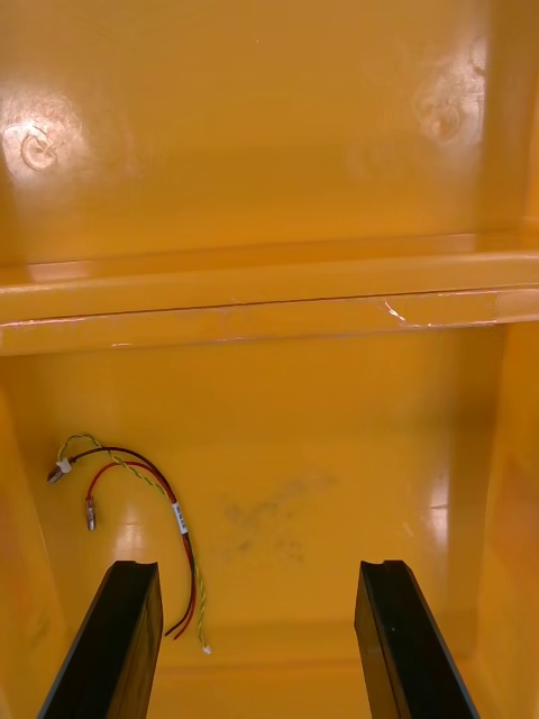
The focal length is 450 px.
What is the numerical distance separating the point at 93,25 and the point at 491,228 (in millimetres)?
226

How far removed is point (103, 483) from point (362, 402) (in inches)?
6.77

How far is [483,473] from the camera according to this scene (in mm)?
283

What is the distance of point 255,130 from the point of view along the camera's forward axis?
0.224 m

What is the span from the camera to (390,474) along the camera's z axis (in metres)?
0.284

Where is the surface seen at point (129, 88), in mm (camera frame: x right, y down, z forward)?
(-65, -135, 218)

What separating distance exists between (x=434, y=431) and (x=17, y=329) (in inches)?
9.31

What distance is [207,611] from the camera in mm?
316

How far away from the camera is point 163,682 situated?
0.327 metres

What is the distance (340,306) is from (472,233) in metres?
0.108

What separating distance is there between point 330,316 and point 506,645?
0.255 meters

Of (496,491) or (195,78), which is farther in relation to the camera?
(496,491)

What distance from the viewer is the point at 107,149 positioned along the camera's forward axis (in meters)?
0.227

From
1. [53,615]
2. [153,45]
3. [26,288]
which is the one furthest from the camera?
[53,615]

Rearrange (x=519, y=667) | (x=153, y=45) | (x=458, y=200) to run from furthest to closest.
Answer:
(x=519, y=667) → (x=458, y=200) → (x=153, y=45)

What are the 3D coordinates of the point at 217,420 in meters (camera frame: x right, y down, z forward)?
(-0.026, 0.038, 0.272)

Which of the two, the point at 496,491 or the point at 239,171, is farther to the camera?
the point at 496,491

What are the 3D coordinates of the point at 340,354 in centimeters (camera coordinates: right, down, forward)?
(4.7, -0.3, 26.0)

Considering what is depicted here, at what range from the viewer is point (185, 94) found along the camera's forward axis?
0.219 m

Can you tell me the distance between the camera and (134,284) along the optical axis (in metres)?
0.185

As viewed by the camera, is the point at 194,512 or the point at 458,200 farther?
the point at 194,512

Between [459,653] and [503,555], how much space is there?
0.352 ft

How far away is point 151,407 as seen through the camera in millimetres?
270
